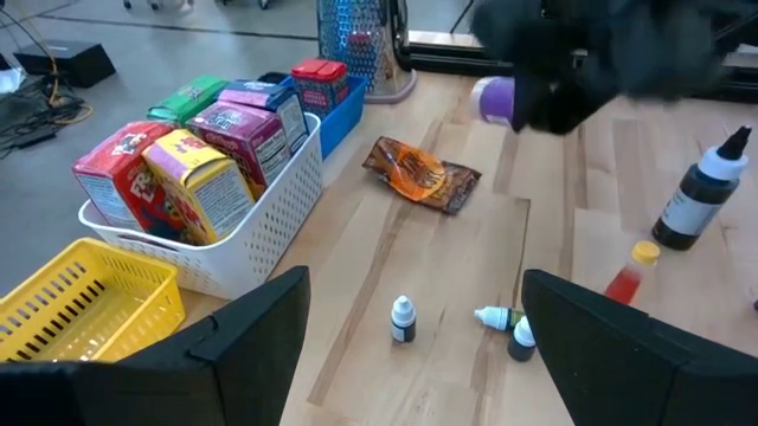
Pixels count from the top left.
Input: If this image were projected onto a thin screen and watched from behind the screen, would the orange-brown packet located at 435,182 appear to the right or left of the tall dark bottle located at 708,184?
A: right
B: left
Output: A
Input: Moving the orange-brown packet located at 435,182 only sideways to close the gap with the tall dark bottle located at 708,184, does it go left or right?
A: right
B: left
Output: A
